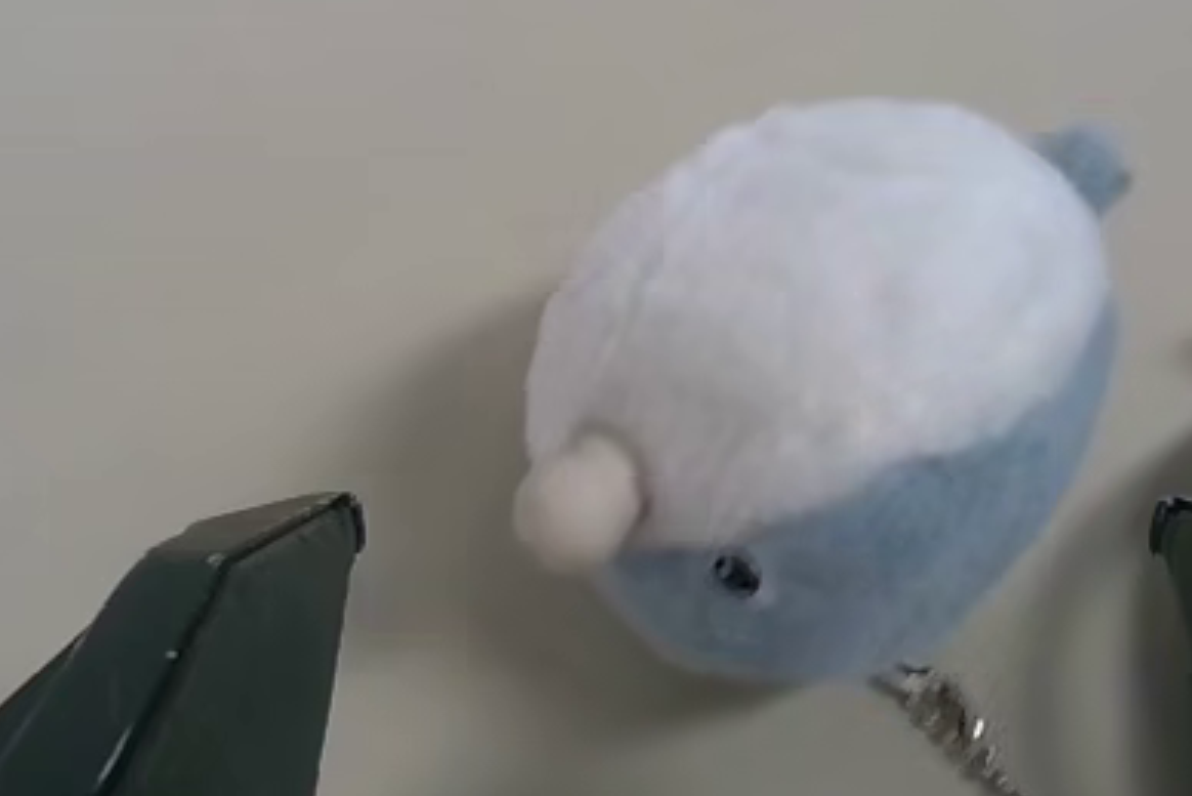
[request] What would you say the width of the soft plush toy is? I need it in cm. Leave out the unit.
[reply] 6.5
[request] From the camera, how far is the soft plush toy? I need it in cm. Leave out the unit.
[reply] 12.4
